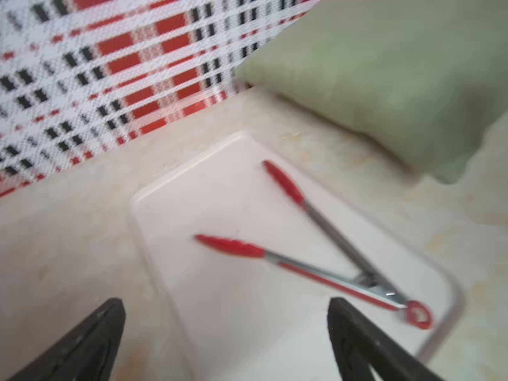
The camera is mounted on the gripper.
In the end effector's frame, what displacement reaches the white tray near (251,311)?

Right 31 mm, then down 136 mm, then forward 93 mm.

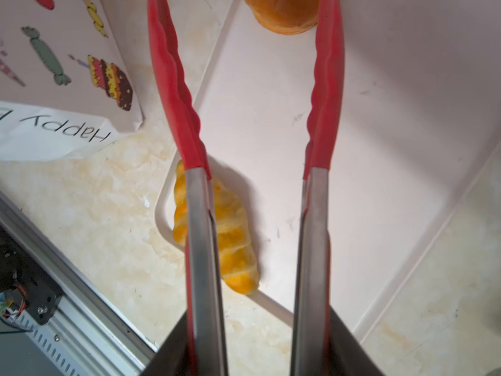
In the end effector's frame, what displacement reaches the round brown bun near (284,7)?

Right 23 mm, then up 129 mm, then forward 179 mm.

